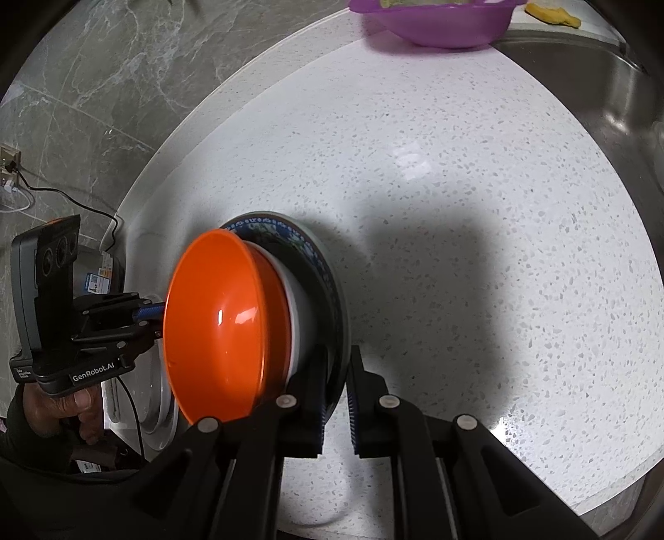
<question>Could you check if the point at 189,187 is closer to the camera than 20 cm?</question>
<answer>no</answer>
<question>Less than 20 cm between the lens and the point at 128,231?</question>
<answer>no</answer>
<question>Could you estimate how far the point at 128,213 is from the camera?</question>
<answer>51.2 cm</answer>
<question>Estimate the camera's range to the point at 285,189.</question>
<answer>22.7 cm</answer>
